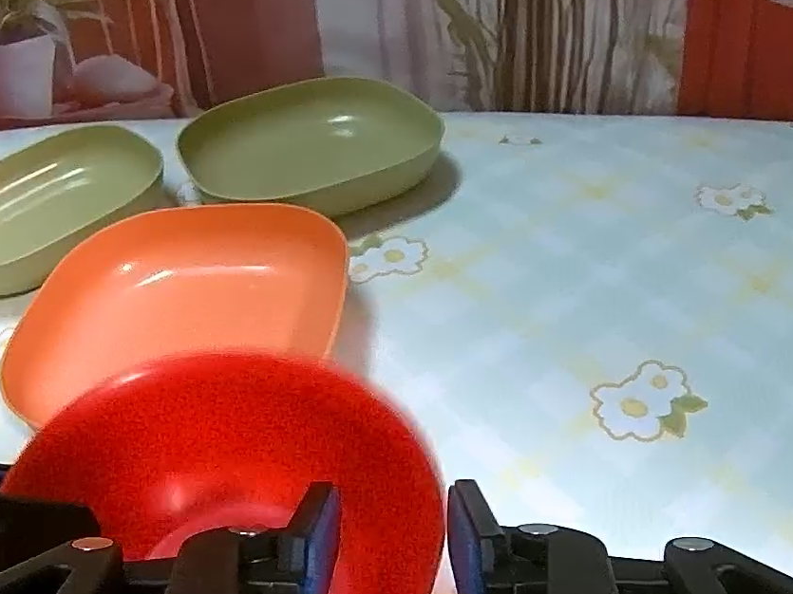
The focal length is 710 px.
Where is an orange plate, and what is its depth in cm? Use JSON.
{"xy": [173, 281], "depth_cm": 33.4}
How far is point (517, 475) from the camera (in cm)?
24.5
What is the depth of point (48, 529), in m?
0.136
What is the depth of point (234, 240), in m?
0.337
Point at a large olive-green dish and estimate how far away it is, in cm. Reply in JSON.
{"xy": [330, 148], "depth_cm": 42.6}
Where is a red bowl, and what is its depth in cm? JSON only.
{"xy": [178, 448], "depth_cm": 18.5}
